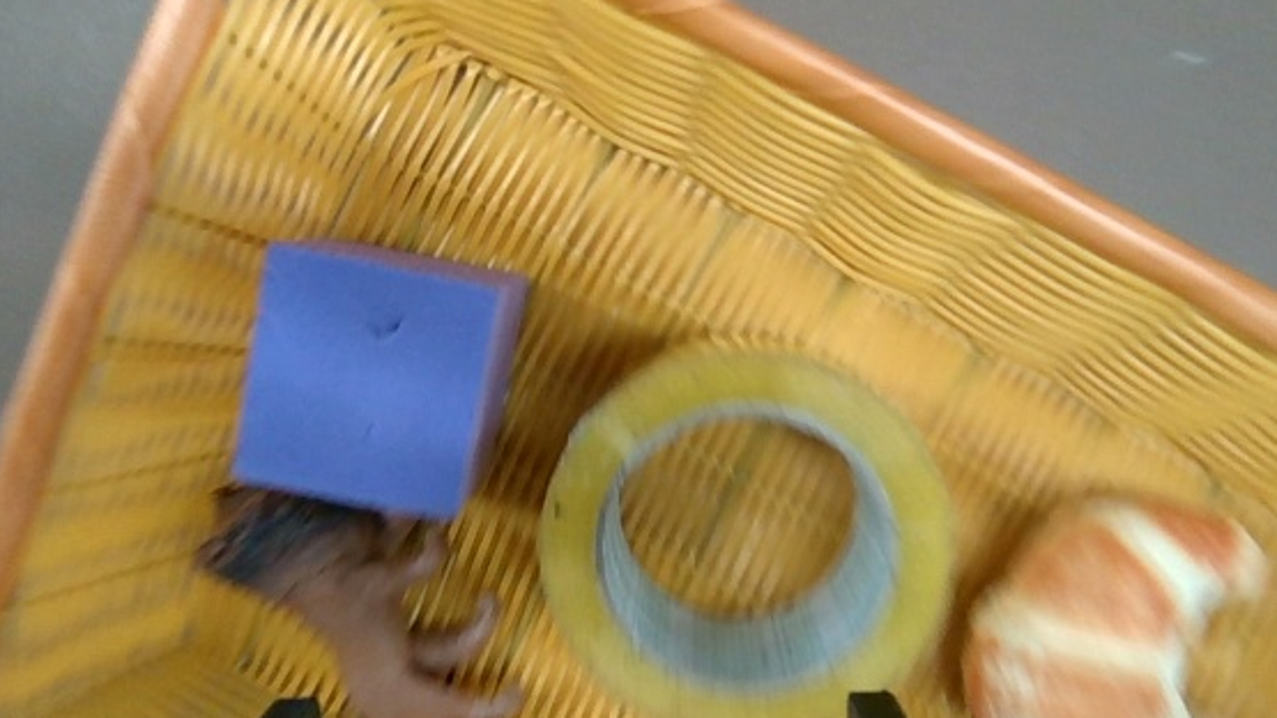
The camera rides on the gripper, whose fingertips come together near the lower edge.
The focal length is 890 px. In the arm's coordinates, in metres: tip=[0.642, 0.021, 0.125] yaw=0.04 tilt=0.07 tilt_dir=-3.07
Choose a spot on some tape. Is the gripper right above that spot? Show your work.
Tape: at (590, 516)
Where the gripper would land: (637, 521)
Offset right in the image: about -0.008 m
Offset up in the image: about 0.015 m
Image right, in the arm's axes = (cos(yaw), sin(yaw)) = (cos(0.04), sin(0.04)) = (0.999, 0.040)
Image up, in the arm's axes = (-sin(yaw), cos(yaw)) = (-0.040, 0.999)
Move = offset right * image right + offset up * image up = -0.008 * (0.999, 0.040) + 0.015 * (-0.040, 0.999) = (-0.009, 0.015) m
Goal = tip + move = (0.642, 0.021) + (-0.009, 0.015) = (0.633, 0.036) m
Length of the move = sqrt((-0.009)^2 + 0.015^2) = 0.017 m
Lined up (within 0.02 m)? 0.017 < 0.02, so yes
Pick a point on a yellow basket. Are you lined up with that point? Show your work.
Yellow basket: at (159, 176)
Where the gripper would land: (637, 521)
Offset right in the image: about -0.113 m
Offset up in the image: about 0.106 m
Image right, in the arm's axes = (cos(yaw), sin(yaw)) = (cos(0.04), sin(0.04)) = (0.999, 0.040)
Image up, in the arm's axes = (-sin(yaw), cos(yaw)) = (-0.040, 0.999)
Move = offset right * image right + offset up * image up = -0.113 * (0.999, 0.040) + 0.106 * (-0.040, 0.999) = (-0.117, 0.101) m
Goal = tip + move = (0.642, 0.021) + (-0.117, 0.101) = (0.525, 0.122) m
Length of the move = sqrt((-0.117)^2 + 0.101^2) = 0.155 m
Lined up (within 0.02 m)? 0.155 >= 0.02, so no
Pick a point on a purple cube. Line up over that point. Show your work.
Purple cube: at (376, 380)
Where the gripper would land: (637, 521)
Offset right in the image: about -0.060 m
Offset up in the image: about 0.053 m
Image right, in the arm's axes = (cos(yaw), sin(yaw)) = (cos(0.04), sin(0.04)) = (0.999, 0.040)
Image up, in the arm's axes = (-sin(yaw), cos(yaw)) = (-0.040, 0.999)
Move = offset right * image right + offset up * image up = -0.060 * (0.999, 0.040) + 0.053 * (-0.040, 0.999) = (-0.062, 0.051) m
Goal = tip + move = (0.642, 0.021) + (-0.062, 0.051) = (0.580, 0.072) m
Length of the move = sqrt((-0.062)^2 + 0.051^2) = 0.080 m
Lined up before the move (within 0.02 m)? 0.080 >= 0.02, so no
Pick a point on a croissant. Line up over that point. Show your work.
Croissant: at (1100, 654)
Where the gripper would land: (637, 521)
Offset right in the image: about 0.131 m
Offset up in the image: about -0.026 m
Image right, in the arm's axes = (cos(yaw), sin(yaw)) = (cos(0.04), sin(0.04)) = (0.999, 0.040)
Image up, in the arm's axes = (-sin(yaw), cos(yaw)) = (-0.040, 0.999)
Move = offset right * image right + offset up * image up = 0.131 * (0.999, 0.040) + (-0.026) * (-0.040, 0.999) = (0.132, -0.021) m
Goal = tip + move = (0.642, 0.021) + (0.132, -0.021) = (0.774, 0.000) m
Length of the move = sqrt(0.132^2 + (-0.021)^2) = 0.134 m
Lined up before the move (within 0.02 m)? 0.134 >= 0.02, so no
